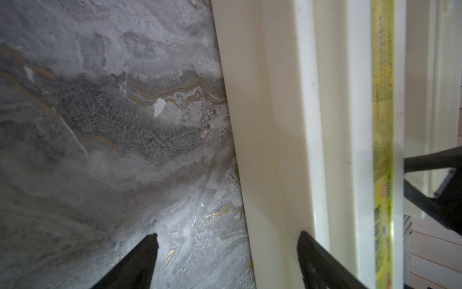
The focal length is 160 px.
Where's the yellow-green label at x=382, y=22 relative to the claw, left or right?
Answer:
Right
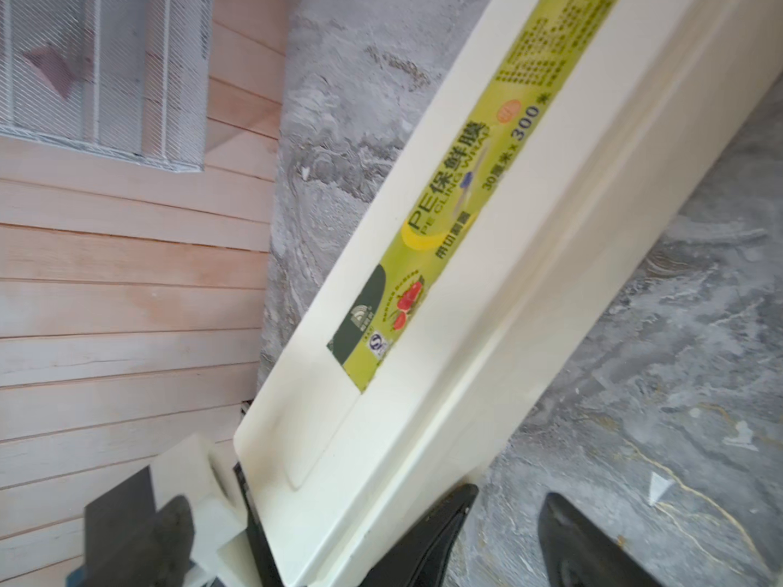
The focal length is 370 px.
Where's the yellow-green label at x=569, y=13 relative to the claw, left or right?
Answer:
Right
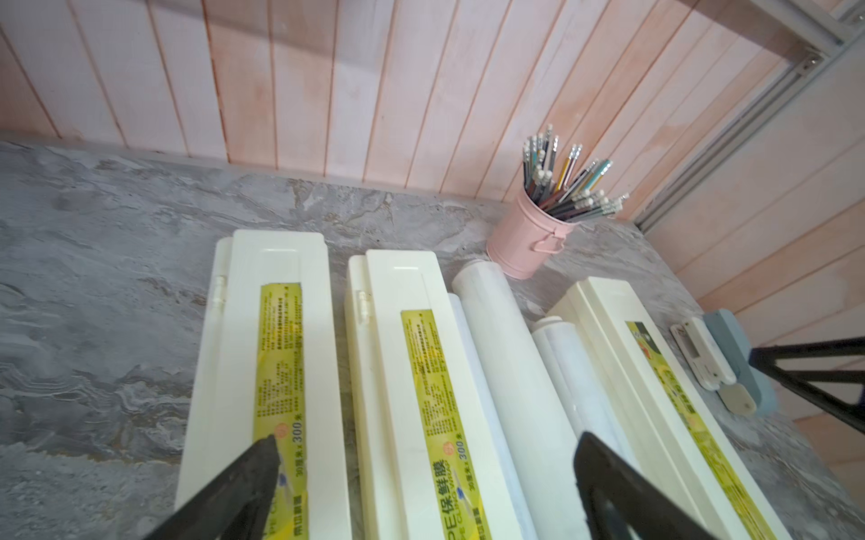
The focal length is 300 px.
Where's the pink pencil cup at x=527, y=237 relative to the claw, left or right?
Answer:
Right
